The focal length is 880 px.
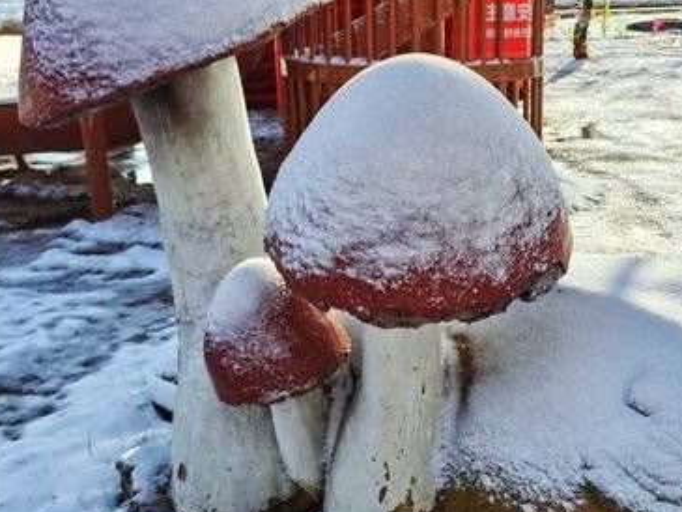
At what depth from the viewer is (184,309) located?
2.37 m

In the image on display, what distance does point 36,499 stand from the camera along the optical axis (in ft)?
9.14

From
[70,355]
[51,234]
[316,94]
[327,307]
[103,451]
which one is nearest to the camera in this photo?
[327,307]

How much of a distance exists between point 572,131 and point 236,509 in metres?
7.05

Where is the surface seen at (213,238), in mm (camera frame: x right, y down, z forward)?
(-308, -45, 2259)

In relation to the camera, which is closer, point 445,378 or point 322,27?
point 445,378

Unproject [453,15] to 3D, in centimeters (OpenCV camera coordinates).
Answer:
(63, -135, 488)

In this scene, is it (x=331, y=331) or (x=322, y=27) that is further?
(x=322, y=27)

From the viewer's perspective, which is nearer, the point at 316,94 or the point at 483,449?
the point at 483,449

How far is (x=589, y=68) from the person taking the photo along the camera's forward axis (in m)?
14.9

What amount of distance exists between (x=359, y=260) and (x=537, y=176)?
391 mm

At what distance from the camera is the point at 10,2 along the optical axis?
26.0 metres

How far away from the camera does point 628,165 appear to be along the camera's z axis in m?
6.93

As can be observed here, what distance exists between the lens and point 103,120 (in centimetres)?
624

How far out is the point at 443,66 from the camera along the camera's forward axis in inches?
69.2

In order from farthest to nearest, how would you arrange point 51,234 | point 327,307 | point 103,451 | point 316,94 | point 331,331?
1. point 51,234
2. point 316,94
3. point 103,451
4. point 331,331
5. point 327,307

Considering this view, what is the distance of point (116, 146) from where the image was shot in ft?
25.2

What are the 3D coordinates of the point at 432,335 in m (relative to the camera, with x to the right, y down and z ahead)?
(0.21, 0.18, 1.99)

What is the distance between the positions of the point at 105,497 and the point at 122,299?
205 cm

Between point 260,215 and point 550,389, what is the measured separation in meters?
0.87

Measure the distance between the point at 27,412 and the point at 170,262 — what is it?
4.69 feet

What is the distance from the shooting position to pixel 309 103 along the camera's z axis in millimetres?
5187

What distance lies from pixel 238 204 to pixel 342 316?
1.27 ft
